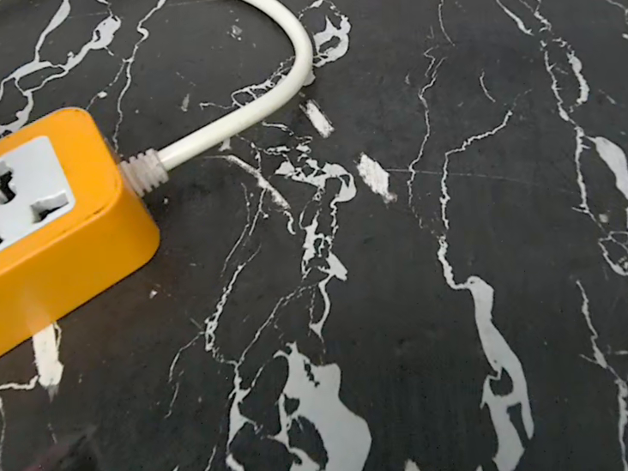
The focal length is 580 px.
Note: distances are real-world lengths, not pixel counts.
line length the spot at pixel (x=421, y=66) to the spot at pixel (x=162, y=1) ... 13 centimeters
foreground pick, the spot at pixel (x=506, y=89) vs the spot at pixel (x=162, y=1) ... the spot at pixel (x=506, y=89)
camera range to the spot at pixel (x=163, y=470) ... 17 centimeters
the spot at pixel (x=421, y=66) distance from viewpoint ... 23 centimeters
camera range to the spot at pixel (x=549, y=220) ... 19 centimeters
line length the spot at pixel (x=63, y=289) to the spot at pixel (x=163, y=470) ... 6 centimeters
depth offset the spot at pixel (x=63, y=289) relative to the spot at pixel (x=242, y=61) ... -5 centimeters
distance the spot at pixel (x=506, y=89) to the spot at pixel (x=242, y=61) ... 11 centimeters
